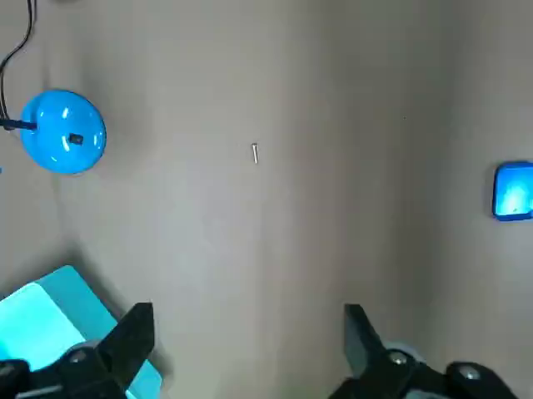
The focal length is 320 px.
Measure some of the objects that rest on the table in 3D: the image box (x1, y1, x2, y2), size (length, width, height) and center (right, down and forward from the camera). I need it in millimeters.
blue round lid: [21, 90, 106, 174], [135, 131, 29], [-344, -114, 549] mm

